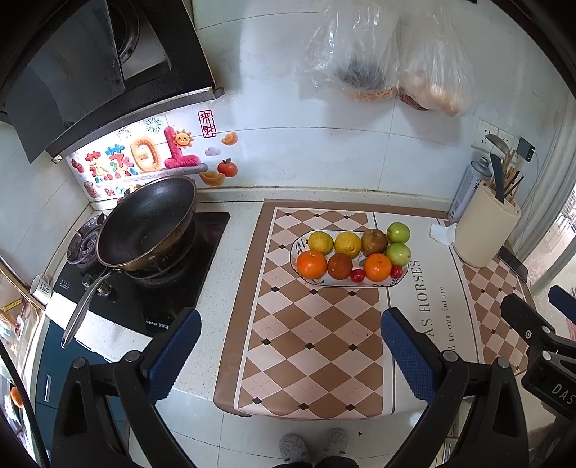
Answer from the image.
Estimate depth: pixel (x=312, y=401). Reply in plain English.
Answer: 32 cm, roughly.
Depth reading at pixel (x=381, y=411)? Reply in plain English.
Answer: I'd say 29 cm.
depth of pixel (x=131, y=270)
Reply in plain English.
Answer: It's roughly 38 cm from the lens.
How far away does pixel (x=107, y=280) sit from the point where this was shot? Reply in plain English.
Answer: Around 49 cm.
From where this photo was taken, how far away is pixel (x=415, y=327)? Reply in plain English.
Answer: It's 39 cm away.
